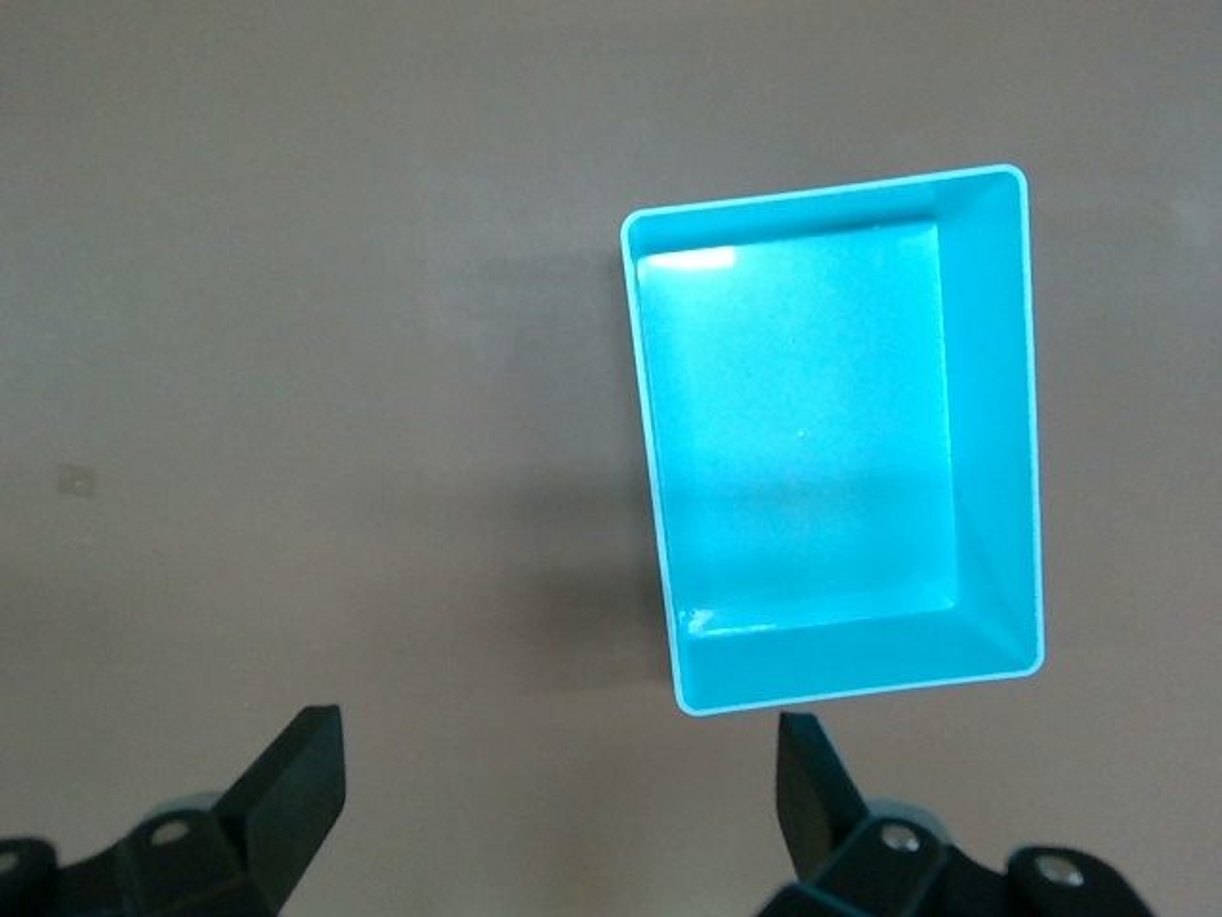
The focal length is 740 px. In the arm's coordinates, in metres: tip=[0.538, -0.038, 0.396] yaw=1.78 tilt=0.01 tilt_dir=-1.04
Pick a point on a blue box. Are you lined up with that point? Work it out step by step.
Blue box: pixel (833, 342)
Spot straight below the gripper: (603, 477)
Gap right in the image ≈ 0.171 m
Gap up in the image ≈ 0.099 m
Image right, in the arm's axes = (cos(yaw), sin(yaw)) = (cos(1.78), sin(1.78)) = (-0.208, 0.978)
Image up, in the arm's axes = (-sin(yaw), cos(yaw)) = (-0.978, -0.208)
Move = gap right × image right + gap up × image up = 0.171 × (-0.208, 0.978) + 0.099 × (-0.978, -0.208) = (-0.132, 0.147) m
Goal = tip + move = (0.538, -0.038) + (-0.132, 0.147) = (0.406, 0.109) m
Distance to move = √((-0.132)² + 0.147²) = 0.198 m
Lined up (within 0.02 m)? 0.198 ≥ 0.02, so no
